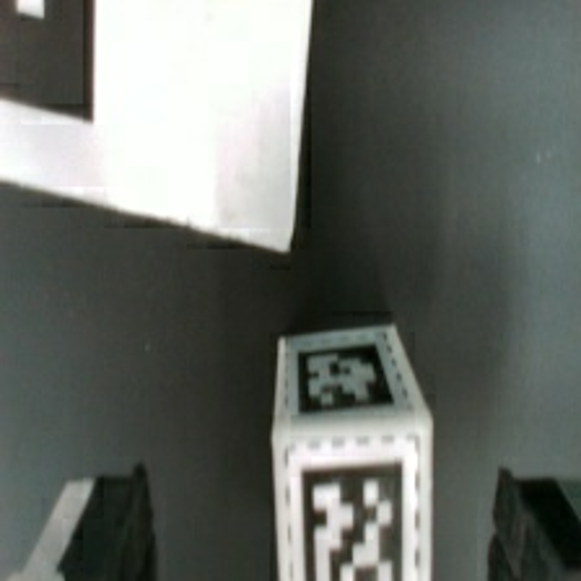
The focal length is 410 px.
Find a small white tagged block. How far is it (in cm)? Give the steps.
Pixel: (351, 431)
Endpoints: (273, 452), (431, 452)
Span in pixels = 431 - 273 = 158 px
True span ≈ 3.1 cm
Depth = focal length × true span / span in pixels = 410 × 3.1 / 158 = 8.0 cm
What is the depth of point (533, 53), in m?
0.098
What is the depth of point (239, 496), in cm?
11.5
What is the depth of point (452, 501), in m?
0.115
